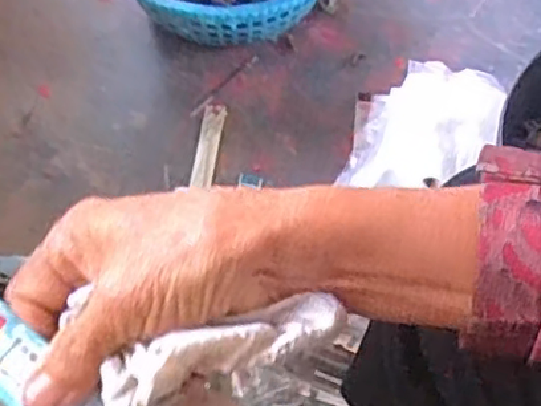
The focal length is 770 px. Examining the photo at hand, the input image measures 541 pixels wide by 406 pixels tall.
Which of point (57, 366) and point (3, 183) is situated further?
point (3, 183)

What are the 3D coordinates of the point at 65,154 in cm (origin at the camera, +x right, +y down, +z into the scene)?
(-24.6, -5.8, 97.4)

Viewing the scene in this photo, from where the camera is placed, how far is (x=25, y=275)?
12.19 inches

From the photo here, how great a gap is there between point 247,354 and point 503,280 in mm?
105

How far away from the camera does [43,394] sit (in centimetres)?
28.5

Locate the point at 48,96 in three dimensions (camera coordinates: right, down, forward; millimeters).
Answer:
(-280, -135, 1027)

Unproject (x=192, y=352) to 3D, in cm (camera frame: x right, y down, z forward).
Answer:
(-2.6, 5.0, 26.2)

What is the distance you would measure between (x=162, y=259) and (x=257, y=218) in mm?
36

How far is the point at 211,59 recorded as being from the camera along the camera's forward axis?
1.04 metres

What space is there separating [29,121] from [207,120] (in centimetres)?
22.0

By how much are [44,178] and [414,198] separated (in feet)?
2.40

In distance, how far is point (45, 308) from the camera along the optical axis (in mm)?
311

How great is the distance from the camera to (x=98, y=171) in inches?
37.65

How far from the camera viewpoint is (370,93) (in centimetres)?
101.2

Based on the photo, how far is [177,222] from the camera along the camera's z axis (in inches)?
11.02

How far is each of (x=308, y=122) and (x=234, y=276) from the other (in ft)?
2.41

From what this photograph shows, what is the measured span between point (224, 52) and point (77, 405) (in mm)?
801

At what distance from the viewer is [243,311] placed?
29.2 centimetres

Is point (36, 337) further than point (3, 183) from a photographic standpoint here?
No

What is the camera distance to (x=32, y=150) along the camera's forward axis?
977mm
